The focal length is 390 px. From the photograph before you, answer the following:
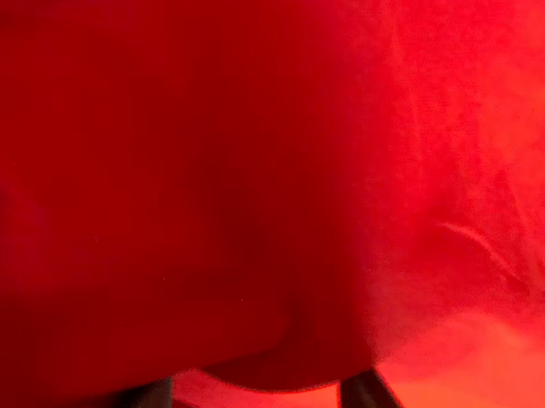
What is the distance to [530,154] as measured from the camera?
0.139 metres

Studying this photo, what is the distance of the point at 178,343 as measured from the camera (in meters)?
0.092

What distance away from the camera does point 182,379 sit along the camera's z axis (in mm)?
106

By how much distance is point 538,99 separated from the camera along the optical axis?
0.453ft
